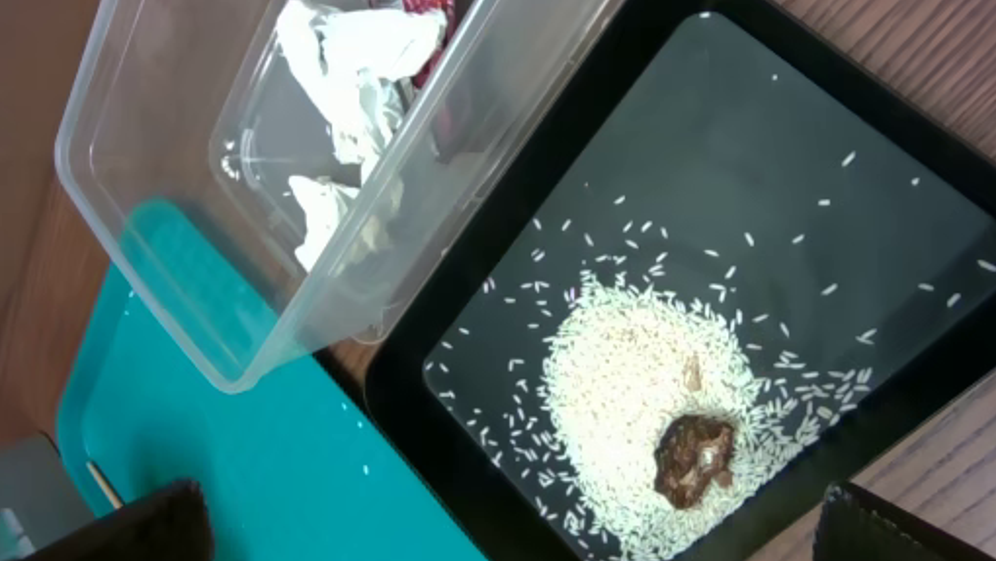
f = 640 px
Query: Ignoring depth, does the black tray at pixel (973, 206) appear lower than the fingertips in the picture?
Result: no
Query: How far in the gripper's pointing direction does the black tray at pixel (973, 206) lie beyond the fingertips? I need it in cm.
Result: 16 cm
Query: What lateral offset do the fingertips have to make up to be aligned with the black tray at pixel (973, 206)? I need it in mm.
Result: 175 mm right
